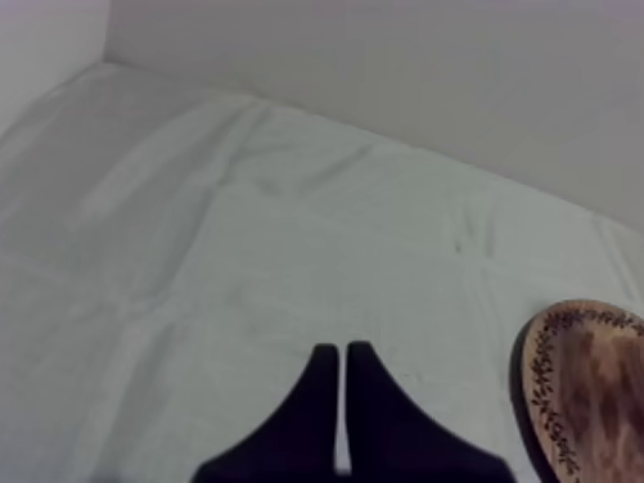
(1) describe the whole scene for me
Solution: A wrinkled pale cloth covers a flat surface that runs up to plain pale walls. A round brown item with a dark speckled pattern around its lighter rim is cut off by the right edge. Two dark gripper fingers poke in from the bottom.
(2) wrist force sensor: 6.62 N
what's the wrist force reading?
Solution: 6.62 N
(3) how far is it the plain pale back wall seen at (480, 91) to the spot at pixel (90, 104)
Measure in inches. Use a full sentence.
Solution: The straight-line distance between the plain pale back wall seen at (480, 91) and the spot at pixel (90, 104) is 19.2 inches.
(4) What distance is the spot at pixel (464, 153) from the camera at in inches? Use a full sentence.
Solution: From where the picture was taken, the spot at pixel (464, 153) is about 25.2 inches away.
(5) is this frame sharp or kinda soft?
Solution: It's fairly soft and blurry, with little fine detail.
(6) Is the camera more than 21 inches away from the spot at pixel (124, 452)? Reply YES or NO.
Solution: NO
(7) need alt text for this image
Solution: Dark gripper fingers over a creased pale cloth, with a round brown patterned object partly in view at the right.
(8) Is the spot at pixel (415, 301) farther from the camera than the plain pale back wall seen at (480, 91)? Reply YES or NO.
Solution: NO
